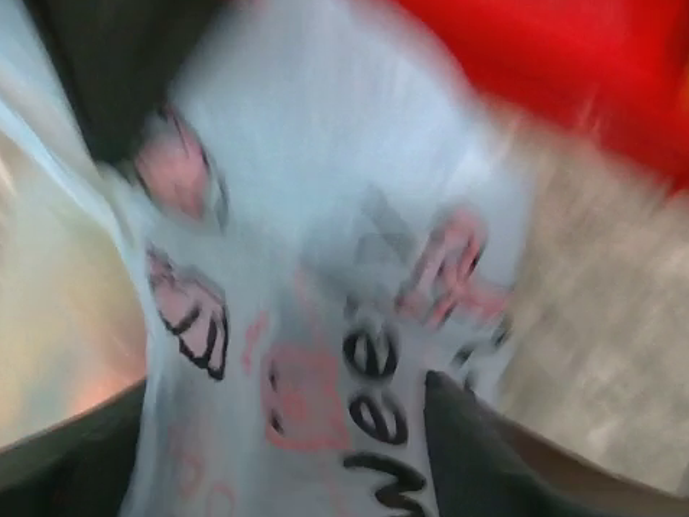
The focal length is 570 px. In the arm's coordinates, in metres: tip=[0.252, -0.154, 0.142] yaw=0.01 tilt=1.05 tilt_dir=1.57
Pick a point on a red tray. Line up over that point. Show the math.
Red tray: at (565, 44)
Going straight down, the gripper lands at: (314, 394)
Error right in the image ≈ 0.103 m
Error up in the image ≈ 0.142 m
Image right, in the arm's axes = (cos(yaw), sin(yaw)) = (cos(0.01), sin(0.01)) = (1.000, 0.010)
Image up, in the arm's axes = (-sin(yaw), cos(yaw)) = (-0.010, 1.000)
Move = error right × image right + error up × image up = 0.103 × (1.000, 0.010) + 0.142 × (-0.010, 1.000) = (0.102, 0.143) m
Goal = tip + move = (0.252, -0.154) + (0.102, 0.143) = (0.354, -0.011) m
Length of the move = √(0.102² + 0.143²) = 0.176 m
Lined up already (within 0.02 m)? 0.176 ≥ 0.02, so no
